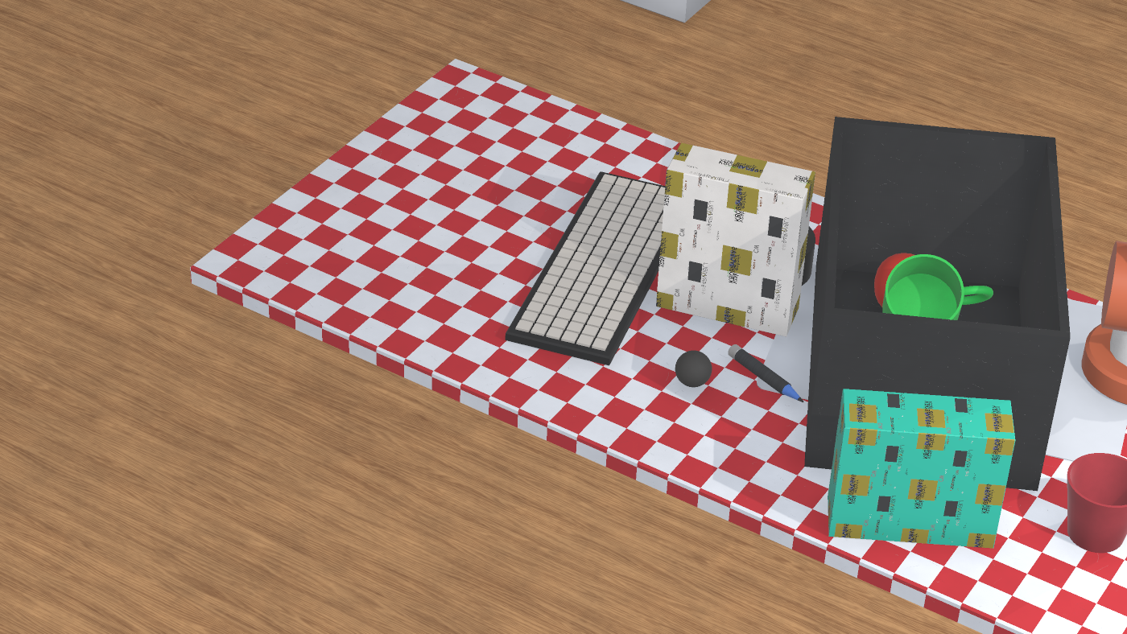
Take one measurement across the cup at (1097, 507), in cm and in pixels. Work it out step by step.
Real span ≈ 10.8 cm
Opposite edges: (1097, 453), (1097, 552)
Apparent span = 552 - 453 = 99 px
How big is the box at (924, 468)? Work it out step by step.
Real span ≈ 18.6 cm
Opposite edges: (832, 462), (1008, 474)
Apparent span = sqrt((1008 - 832)^2 + (474 - 462)^2) = 176 px
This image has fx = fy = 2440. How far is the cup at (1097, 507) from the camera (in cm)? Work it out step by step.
Distance from the camera = focal length * real span / apparent span = 2440 * 10.8 / 99 = 266.2 cm
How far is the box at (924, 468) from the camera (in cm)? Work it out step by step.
Distance from the camera = focal length * real span / apparent span = 2440 * 18.6 / 176 = 257.9 cm
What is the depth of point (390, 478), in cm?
363.3
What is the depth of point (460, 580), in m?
3.470
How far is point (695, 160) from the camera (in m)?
2.839
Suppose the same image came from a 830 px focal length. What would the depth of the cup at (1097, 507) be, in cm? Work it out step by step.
Distance from the camera = focal length * real span / apparent span = 830 * 10.8 / 99 = 90.5 cm
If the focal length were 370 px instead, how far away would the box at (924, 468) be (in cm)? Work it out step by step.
Distance from the camera = focal length * real span / apparent span = 370 * 18.6 / 176 = 39.1 cm
